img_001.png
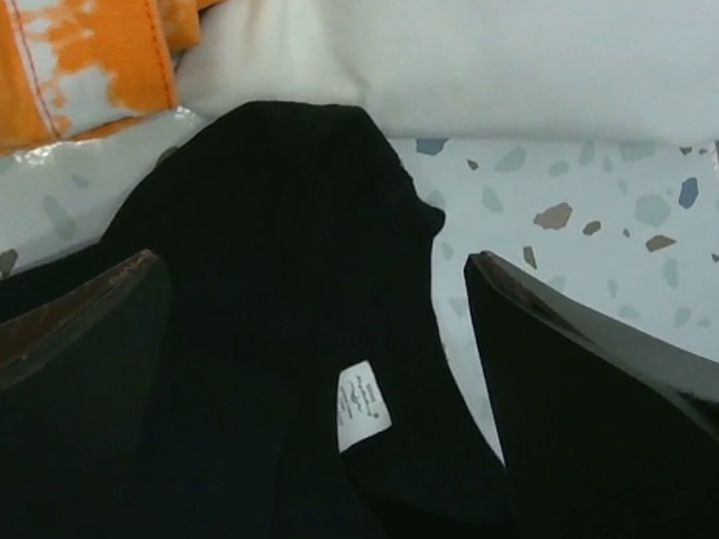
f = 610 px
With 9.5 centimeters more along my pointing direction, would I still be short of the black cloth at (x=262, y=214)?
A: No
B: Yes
A
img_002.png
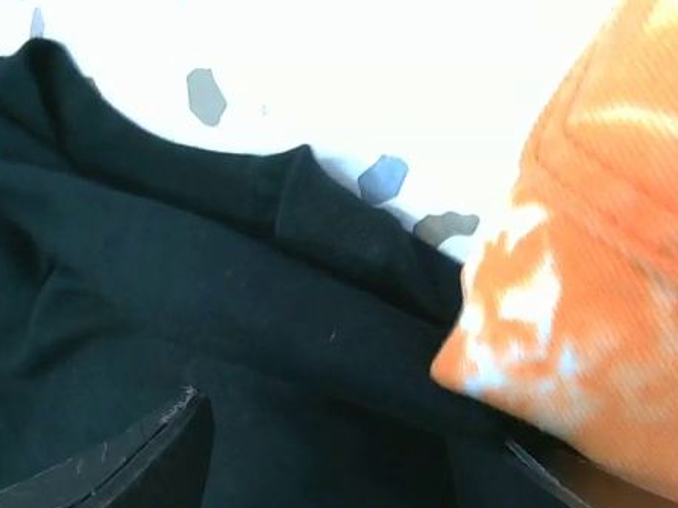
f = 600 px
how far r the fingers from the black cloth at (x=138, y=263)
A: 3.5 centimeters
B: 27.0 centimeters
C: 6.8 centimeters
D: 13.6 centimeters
C
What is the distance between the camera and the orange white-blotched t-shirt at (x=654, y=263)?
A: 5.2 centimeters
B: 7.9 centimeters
B
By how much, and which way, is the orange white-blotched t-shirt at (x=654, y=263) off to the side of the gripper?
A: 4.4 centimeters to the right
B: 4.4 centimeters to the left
A
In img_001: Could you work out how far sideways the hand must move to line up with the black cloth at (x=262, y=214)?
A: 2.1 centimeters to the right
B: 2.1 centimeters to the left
B
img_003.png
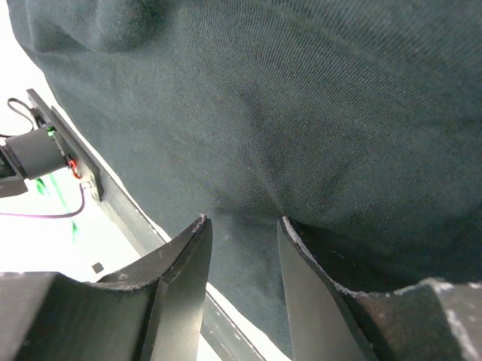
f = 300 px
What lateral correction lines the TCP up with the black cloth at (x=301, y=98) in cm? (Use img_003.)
1.8 centimeters to the right
